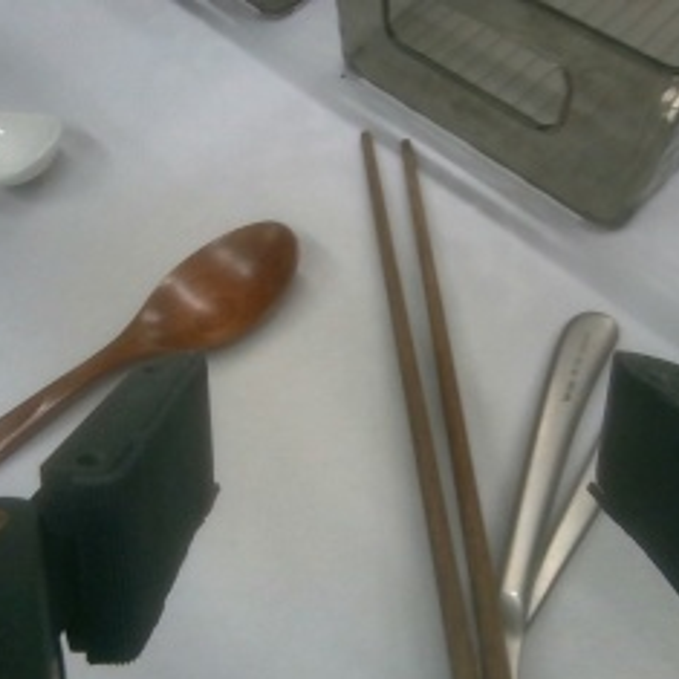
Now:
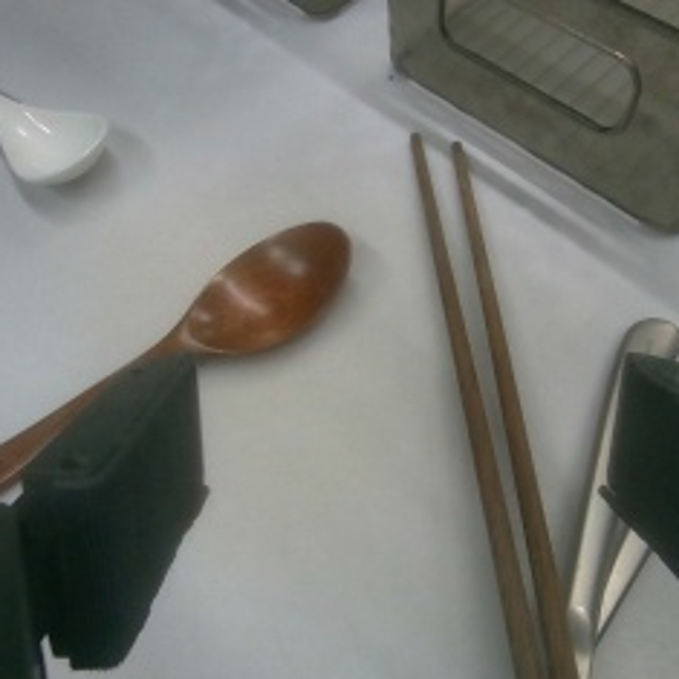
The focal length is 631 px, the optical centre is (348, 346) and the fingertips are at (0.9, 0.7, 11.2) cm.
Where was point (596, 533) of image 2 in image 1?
[531, 520]
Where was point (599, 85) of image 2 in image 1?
[542, 82]
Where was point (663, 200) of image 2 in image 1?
[603, 196]
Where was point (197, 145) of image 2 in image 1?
[152, 145]
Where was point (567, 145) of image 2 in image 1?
[511, 143]
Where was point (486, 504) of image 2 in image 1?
[425, 494]
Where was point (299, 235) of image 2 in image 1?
[248, 235]
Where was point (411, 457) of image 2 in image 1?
[355, 451]
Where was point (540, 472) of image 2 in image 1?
[477, 463]
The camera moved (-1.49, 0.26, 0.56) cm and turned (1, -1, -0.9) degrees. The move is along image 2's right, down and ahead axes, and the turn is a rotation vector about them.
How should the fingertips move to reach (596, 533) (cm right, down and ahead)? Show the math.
In image 1: (531, 520)
Lens distortion: small
Without the rotation = (531, 520) rotated by (-1, 1, 0.9) degrees = (541, 536)
Parallax in x = 541 - 596 = -55 px
Pixels from centre = 541 - 348 = 193 px
Depth = (focal length * move right - pixels from centre * move ahead) / parallax = (631 * (-1.49) - 193 * 0.56) / (-55) = (-940.19 - 108.08) / (-55) = -1048.27 / (-55) = 19.1 cm
Right of the camera = (x - centre x) * depth / focal length = (596 - 348) * 19.1 / 631 = 7.5 cm
Down from the camera = (y - centre y) * depth / focal length = (533 - 346) * 19.1 / 631 = 5.7 cm
From the fingertips = (right, down, depth) - fingertips = (7.5, 5.7, 19.1) - (0.9, 0.7, 11.2) = (6.6, 5.0, 7.9) cm
If I closed now, would that point be between the fingertips? no
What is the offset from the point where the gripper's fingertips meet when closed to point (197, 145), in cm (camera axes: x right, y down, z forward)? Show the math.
In image 1: (152, 145)
Lens distortion: small
Without the rotation = (152, 145) rotated by (-1, 1, 0.9) degrees = (168, 155)
Parallax in x = 168 - 197 = -29 px
Pixels from centre = 168 - 348 = -180 px
Depth = (focal length * move right - pixels from centre * move ahead) / parallax = (631 * (-1.49) - (-180) * 0.56) / (-29) = (-940.19 - (-100.8)) / (-29) = -839.39 / (-29) = 28.9 cm
Right of the camera = (x - centre x) * depth / focal length = (197 - 348) * 28.9 / 631 = -6.9 cm
Down from the camera = (y - centre y) * depth / focal length = (145 - 346) * 28.9 / 631 = -9.2 cm
From the fingertips = (right, down, depth) - fingertips = (-6.9, -9.2, 28.9) - (0.9, 0.7, 11.2) = (-7.8, -9.9, 17.7) cm
If I closed now, would that point be between the fingertips? no
